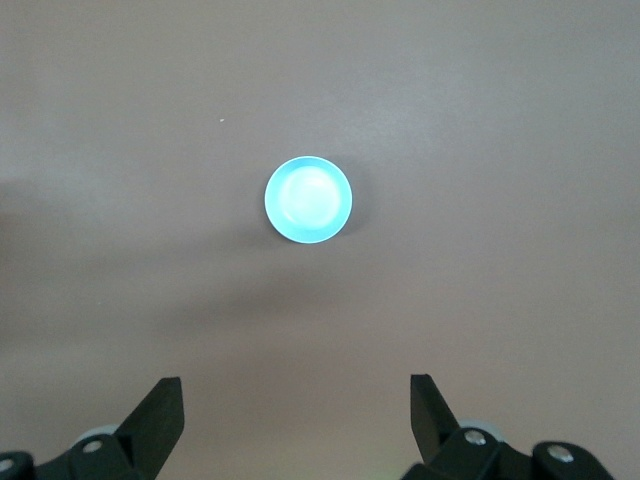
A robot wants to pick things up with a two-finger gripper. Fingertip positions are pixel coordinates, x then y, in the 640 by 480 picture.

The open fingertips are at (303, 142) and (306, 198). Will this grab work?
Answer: Yes

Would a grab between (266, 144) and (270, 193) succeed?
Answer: No

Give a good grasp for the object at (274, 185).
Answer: [[306, 192], [307, 149]]

